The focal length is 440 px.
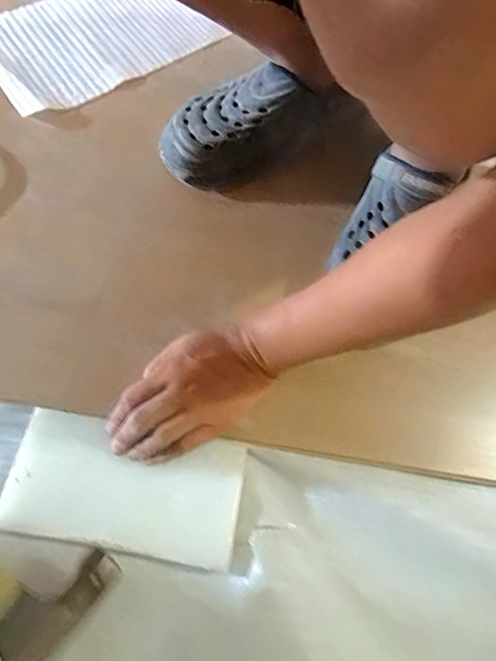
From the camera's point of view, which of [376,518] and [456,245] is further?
[376,518]

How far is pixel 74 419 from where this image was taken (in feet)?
1.345

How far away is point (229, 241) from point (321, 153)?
16.0cm

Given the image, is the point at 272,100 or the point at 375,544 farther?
the point at 272,100

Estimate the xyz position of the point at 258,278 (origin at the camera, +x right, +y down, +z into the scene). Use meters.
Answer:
(0.013, -0.061, 0.507)

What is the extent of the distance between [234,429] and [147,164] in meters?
0.347

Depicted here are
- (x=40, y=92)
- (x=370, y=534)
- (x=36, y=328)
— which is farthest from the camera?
(x=40, y=92)

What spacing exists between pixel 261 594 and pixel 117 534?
12.8cm

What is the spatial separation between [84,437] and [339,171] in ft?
1.356

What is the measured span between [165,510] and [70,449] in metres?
0.101

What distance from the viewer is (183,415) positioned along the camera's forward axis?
1.220 ft

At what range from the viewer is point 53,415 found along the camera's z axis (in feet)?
1.342

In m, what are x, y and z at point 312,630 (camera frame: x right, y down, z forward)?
(0.051, 0.235, 0.359)

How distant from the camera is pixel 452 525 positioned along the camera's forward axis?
0.415m

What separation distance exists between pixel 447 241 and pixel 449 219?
15 millimetres

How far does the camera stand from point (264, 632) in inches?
14.12

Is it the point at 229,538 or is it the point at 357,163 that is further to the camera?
the point at 357,163

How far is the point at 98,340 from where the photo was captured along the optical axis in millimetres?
452

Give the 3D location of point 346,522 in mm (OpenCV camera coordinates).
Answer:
(87, 169, 401)

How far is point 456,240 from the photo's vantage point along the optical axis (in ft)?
0.867

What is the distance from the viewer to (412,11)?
0.122m

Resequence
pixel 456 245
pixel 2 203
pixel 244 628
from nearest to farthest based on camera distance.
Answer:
pixel 456 245
pixel 244 628
pixel 2 203

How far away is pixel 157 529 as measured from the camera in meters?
0.378
